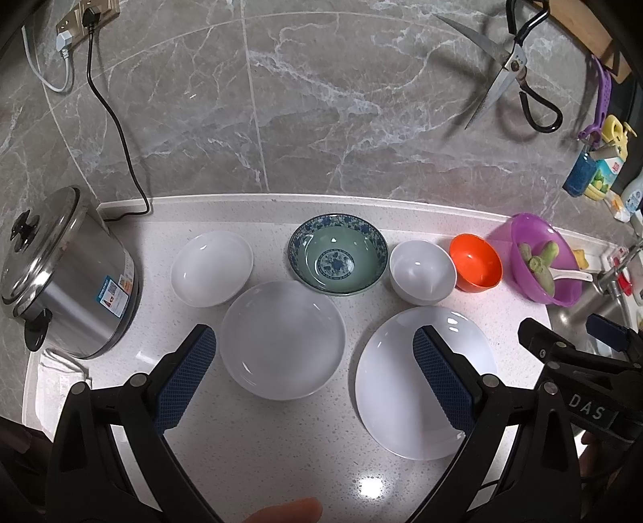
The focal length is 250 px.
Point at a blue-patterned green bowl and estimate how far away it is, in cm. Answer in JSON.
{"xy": [338, 254], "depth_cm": 41.3}
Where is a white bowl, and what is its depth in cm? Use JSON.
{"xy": [422, 272], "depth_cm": 41.3}
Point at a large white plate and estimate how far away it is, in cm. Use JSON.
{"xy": [418, 386], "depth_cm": 29.7}
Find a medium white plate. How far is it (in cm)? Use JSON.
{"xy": [283, 338], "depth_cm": 34.7}
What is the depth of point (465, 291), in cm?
38.1
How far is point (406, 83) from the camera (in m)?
0.234
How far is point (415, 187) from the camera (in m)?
0.359
